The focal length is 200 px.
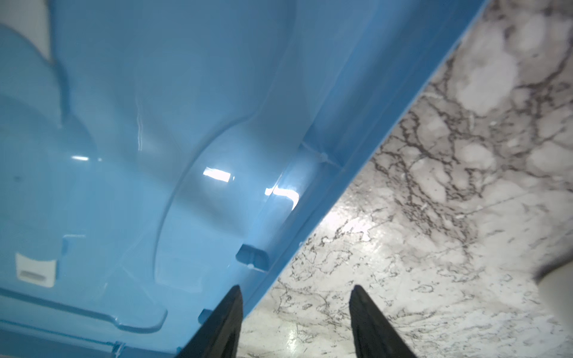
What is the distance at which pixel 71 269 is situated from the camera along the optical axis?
12.2 centimetres

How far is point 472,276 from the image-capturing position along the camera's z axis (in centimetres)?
14.3

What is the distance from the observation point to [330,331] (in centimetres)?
17.7

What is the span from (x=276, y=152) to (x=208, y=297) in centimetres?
11.4

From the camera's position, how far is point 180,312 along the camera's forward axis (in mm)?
148

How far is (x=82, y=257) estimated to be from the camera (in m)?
0.117

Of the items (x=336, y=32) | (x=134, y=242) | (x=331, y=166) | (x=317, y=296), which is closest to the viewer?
(x=336, y=32)

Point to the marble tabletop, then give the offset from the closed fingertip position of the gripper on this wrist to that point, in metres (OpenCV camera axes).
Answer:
(434, 248), offset (0.090, -0.013, 0.034)

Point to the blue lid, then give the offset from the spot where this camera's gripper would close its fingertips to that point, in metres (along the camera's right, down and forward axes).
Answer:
(155, 124), offset (-0.055, -0.073, -0.014)

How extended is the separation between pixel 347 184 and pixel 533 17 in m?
0.085

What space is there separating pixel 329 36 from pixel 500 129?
0.289 feet

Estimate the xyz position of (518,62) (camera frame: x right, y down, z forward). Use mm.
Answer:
(87, -44, 78)

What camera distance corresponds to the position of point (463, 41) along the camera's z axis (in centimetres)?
7.4

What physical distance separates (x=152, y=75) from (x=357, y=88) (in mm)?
76

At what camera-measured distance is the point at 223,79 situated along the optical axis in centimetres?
7.3

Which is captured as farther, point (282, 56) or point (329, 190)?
point (329, 190)

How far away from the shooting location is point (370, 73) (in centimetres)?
7.6

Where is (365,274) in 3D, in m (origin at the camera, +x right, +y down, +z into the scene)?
(0.049, 0.058, 0.139)

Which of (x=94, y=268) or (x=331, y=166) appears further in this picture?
(x=94, y=268)
